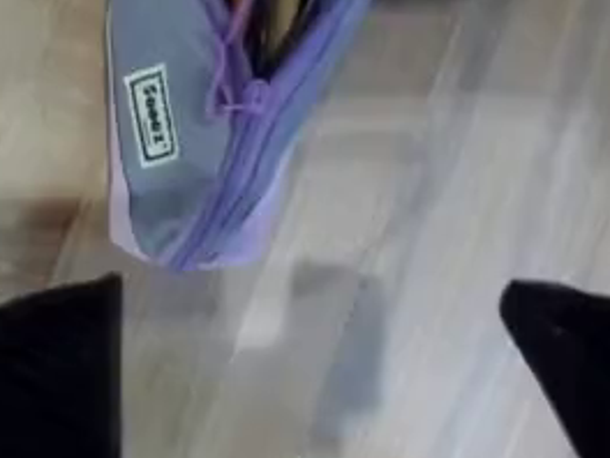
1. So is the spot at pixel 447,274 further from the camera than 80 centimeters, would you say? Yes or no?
no
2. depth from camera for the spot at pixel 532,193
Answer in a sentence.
The spot at pixel 532,193 appears at a camera distance of 44 centimeters.
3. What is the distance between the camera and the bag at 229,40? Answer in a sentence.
The camera is separated from the bag at 229,40 by 31 centimeters.
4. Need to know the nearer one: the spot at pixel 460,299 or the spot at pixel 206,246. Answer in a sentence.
Comparing the spot at pixel 460,299 with the spot at pixel 206,246, the nearer to the camera is the spot at pixel 206,246.
